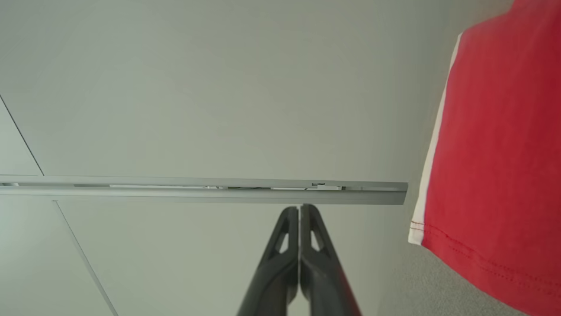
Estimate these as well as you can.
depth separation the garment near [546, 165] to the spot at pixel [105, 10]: 517 millimeters
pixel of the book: not in this picture
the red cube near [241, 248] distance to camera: not visible
